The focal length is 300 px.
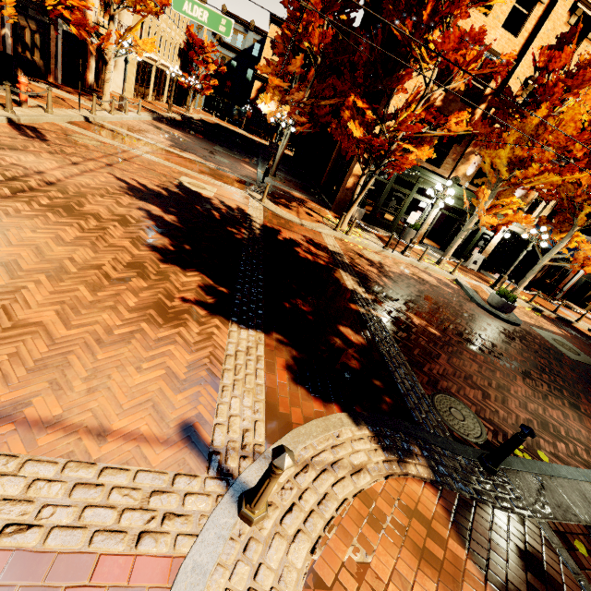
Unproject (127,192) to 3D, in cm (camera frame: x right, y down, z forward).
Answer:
(-453, -278, 799)

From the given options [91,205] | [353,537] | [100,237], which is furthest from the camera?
[91,205]

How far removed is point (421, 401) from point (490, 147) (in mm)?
13450

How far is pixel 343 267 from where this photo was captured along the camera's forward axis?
9734 millimetres

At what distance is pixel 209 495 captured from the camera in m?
2.72

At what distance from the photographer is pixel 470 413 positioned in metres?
5.47

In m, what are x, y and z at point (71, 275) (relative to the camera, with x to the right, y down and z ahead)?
(-3.38, -0.30, 4.46)

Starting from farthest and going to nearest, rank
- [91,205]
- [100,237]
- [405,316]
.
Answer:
[405,316]
[91,205]
[100,237]

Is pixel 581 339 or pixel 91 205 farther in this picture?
pixel 581 339

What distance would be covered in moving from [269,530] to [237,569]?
38 cm

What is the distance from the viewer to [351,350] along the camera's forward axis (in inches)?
224

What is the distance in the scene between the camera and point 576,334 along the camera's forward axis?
15141mm

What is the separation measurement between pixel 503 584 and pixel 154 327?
495cm

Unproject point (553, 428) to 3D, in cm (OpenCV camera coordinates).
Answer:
(545, 280, 623)

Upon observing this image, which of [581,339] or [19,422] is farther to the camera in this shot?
[581,339]

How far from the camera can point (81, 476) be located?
8.13ft

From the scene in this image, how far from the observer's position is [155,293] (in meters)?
4.88

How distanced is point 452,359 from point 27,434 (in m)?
7.59

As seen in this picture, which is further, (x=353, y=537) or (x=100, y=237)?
(x=100, y=237)

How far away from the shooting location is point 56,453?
2.55 m

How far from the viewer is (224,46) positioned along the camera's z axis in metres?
51.4

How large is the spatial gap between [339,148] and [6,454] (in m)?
21.5

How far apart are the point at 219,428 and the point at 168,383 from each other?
83 centimetres
